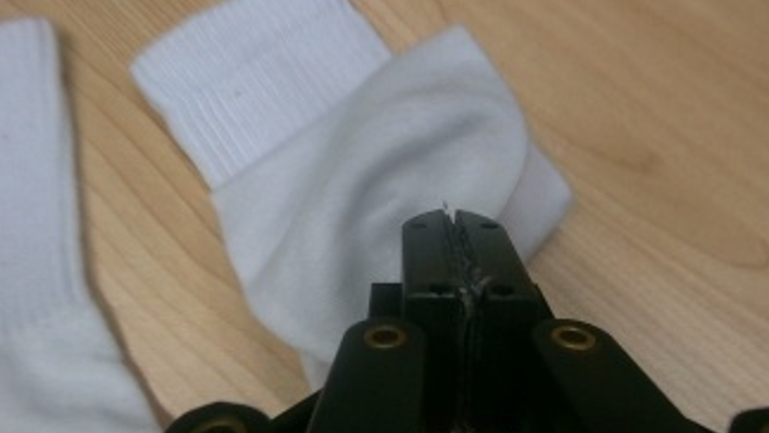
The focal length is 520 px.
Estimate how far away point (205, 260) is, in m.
0.15
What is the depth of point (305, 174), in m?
0.14
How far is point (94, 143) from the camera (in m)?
0.16
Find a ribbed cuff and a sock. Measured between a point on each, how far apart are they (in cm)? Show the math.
Ribbed cuff: pixel (248, 72), depth ≈ 15.6 cm
Sock: pixel (24, 427), depth ≈ 12.8 cm
Offset across the image ≈ 10.8 cm
Depth offset = 15.6 − 12.8 = 2.8 cm
Distance = √(offset across the image² + depth offset²) = √(10.8² + 2.8²) = 11.2 cm
